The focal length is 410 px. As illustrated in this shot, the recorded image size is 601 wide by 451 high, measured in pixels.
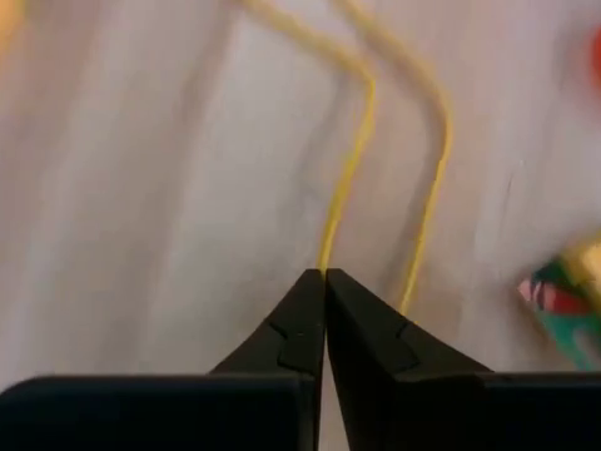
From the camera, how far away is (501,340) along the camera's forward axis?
119mm

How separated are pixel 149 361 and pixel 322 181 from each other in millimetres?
74

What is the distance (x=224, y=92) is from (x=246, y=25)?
25 mm

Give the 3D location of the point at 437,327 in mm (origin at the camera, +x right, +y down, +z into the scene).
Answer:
(40, 30, 119)

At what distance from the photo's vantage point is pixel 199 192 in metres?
0.127

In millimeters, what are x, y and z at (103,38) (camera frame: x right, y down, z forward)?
(-67, -63, 136)

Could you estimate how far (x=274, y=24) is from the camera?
0.448 ft

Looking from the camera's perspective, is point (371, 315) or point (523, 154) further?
point (523, 154)

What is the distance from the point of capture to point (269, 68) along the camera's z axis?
0.134 metres

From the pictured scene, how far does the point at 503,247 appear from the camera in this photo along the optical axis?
123mm

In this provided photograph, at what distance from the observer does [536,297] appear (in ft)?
0.381

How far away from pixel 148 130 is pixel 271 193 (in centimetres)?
4.5

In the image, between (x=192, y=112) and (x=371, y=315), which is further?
(x=192, y=112)

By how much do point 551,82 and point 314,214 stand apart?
0.088m

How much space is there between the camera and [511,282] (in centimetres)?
12.2

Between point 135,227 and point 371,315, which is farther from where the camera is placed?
point 135,227

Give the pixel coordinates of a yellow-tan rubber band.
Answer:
(359, 138)

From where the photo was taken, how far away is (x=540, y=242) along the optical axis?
123 millimetres
